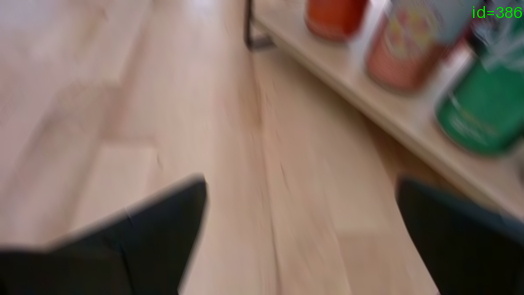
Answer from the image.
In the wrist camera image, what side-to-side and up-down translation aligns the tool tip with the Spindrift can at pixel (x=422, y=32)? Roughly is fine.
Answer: 4 in right, then 2 in up
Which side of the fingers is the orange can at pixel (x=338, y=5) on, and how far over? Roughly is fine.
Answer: 2 in right
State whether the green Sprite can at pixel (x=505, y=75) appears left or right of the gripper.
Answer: Right
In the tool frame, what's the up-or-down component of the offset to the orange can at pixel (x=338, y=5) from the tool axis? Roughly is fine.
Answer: 3 in up
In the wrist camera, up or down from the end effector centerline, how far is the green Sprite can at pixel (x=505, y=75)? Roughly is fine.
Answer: 1 in up
